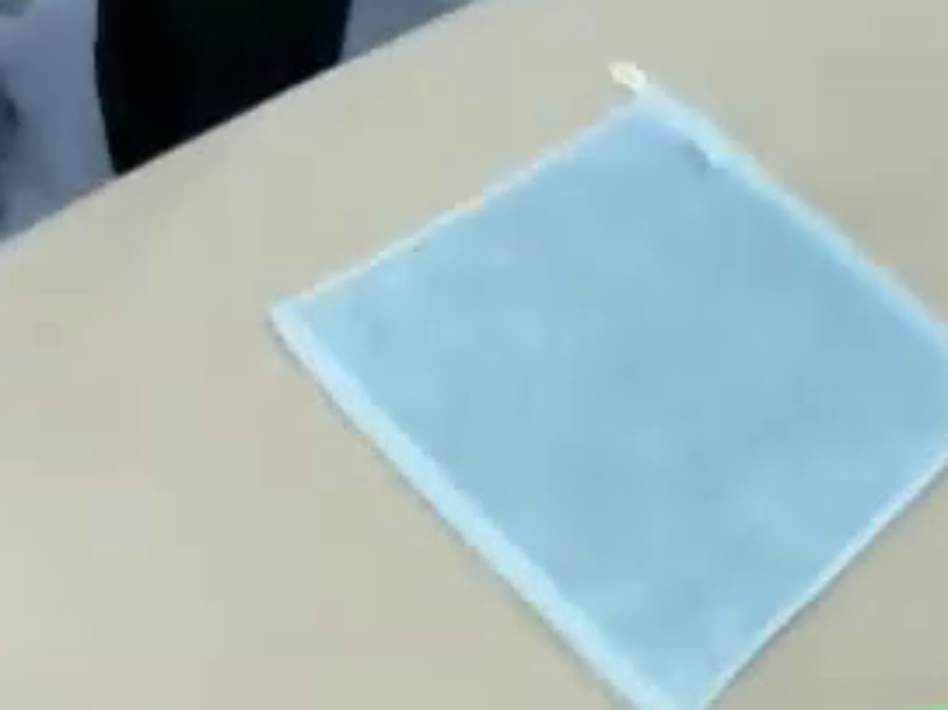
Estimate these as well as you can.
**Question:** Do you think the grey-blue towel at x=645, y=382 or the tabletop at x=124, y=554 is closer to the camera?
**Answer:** The tabletop is closest.

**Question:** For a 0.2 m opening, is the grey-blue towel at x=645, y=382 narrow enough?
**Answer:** No

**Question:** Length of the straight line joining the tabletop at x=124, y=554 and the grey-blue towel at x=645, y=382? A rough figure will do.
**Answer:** Roughly 32 cm in a straight line.

